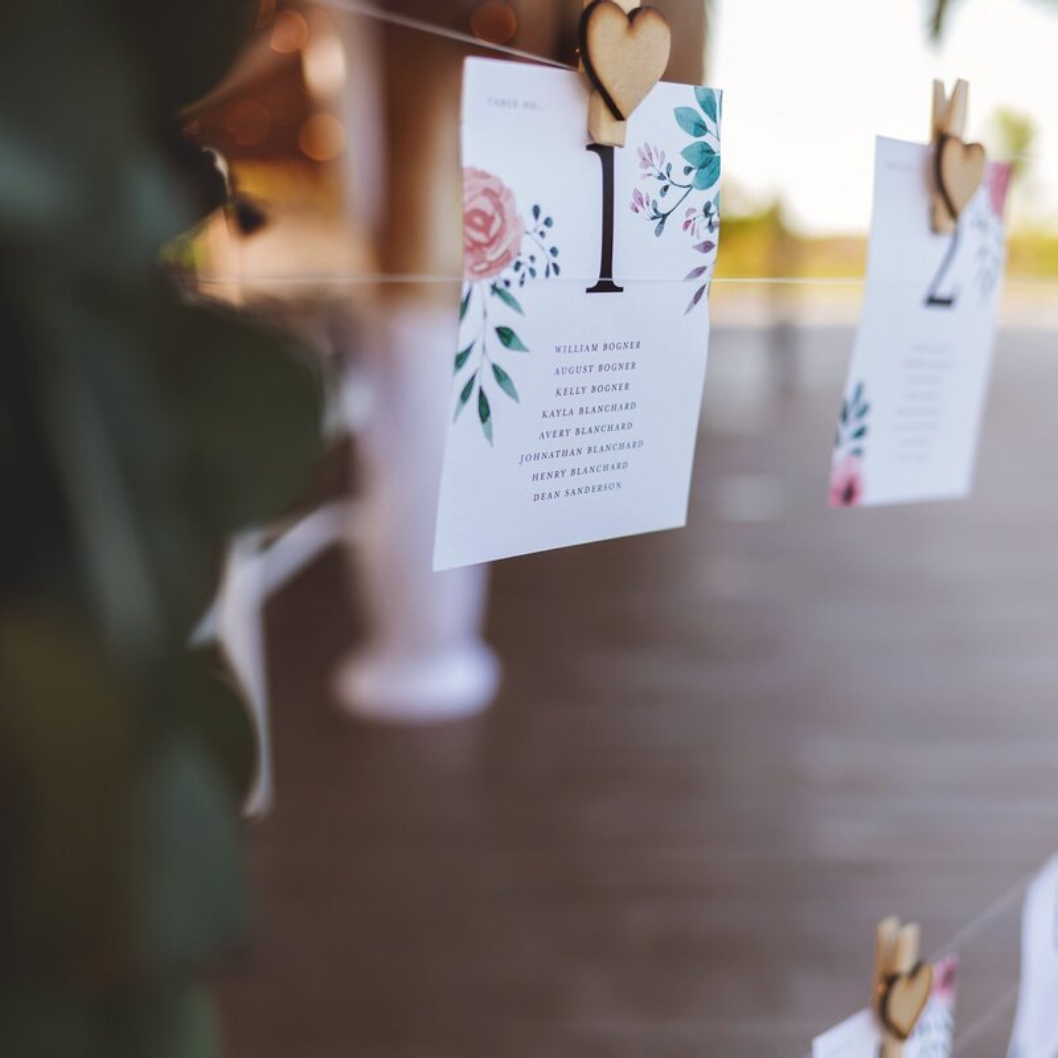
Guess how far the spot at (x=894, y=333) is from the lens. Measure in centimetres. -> ~66.8 centimetres
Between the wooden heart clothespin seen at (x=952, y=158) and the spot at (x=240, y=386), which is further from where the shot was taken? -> the wooden heart clothespin seen at (x=952, y=158)
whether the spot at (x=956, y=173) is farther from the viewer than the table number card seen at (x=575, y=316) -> yes
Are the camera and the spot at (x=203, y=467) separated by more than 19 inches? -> no
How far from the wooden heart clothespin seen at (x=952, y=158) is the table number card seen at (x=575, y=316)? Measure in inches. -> ~7.8 inches
